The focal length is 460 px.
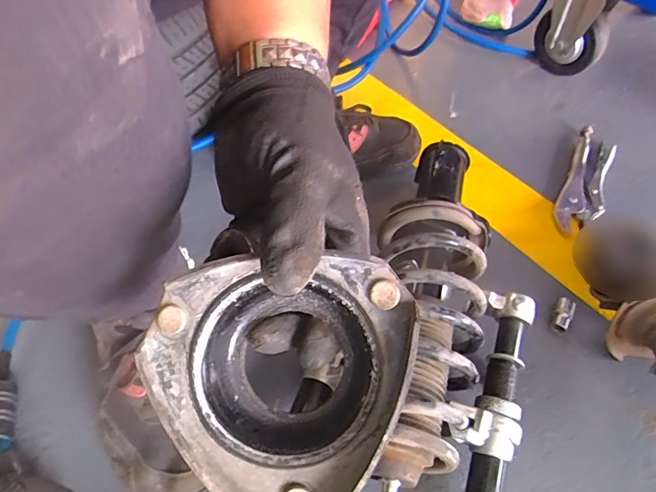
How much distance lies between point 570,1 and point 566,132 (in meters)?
0.226

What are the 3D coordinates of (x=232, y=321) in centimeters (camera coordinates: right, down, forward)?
(-4.8, 3.8, 24.1)

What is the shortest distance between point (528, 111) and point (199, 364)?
0.835m

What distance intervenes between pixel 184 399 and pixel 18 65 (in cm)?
15.6

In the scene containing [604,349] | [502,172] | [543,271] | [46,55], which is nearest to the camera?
[46,55]

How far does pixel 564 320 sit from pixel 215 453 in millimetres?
437

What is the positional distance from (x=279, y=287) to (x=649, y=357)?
0.500 meters

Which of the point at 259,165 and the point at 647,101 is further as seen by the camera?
the point at 647,101

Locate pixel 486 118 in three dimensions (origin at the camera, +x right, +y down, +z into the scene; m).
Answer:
(0.324, -0.261, 0.917)

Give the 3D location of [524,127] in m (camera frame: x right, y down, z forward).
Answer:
(0.375, -0.226, 0.851)

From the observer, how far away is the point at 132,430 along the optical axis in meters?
0.427

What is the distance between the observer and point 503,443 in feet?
1.300

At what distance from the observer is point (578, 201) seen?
0.626 meters

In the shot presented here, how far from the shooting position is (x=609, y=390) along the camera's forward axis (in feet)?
1.581

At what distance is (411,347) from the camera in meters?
0.200

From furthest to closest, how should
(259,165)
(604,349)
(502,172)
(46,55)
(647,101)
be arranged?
(647,101), (502,172), (604,349), (259,165), (46,55)

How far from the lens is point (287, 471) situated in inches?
8.66

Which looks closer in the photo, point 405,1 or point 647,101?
point 647,101

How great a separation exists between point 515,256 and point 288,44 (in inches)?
18.13

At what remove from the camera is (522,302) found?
1.473ft

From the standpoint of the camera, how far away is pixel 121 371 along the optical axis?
0.445 metres

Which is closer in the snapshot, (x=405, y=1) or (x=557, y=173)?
(x=557, y=173)

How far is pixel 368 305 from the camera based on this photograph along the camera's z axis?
0.712 ft
